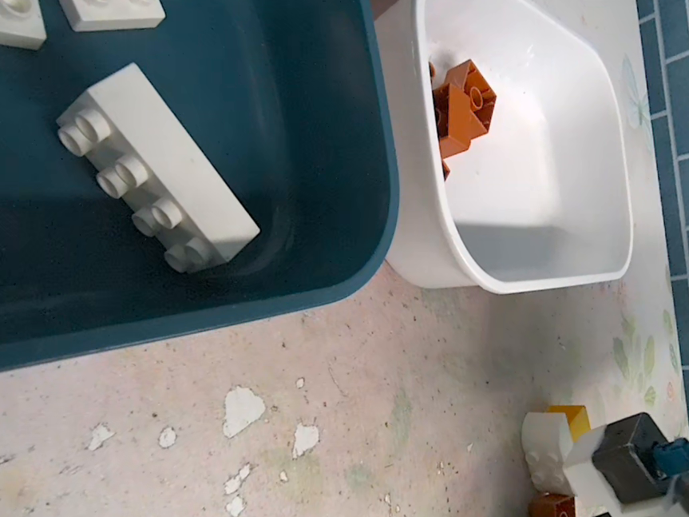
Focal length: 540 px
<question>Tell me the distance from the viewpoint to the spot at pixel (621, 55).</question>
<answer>Approximately 61.1 cm.</answer>
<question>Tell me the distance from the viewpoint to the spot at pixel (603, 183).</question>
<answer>Approximately 40.3 cm.</answer>
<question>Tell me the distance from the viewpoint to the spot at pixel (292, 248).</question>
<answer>Approximately 25.3 cm.</answer>
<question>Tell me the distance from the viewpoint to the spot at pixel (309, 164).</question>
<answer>Approximately 26.0 cm.</answer>
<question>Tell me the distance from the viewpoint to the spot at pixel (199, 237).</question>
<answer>Approximately 21.2 cm.</answer>
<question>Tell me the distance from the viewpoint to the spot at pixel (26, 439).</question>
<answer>Approximately 19.8 cm.</answer>
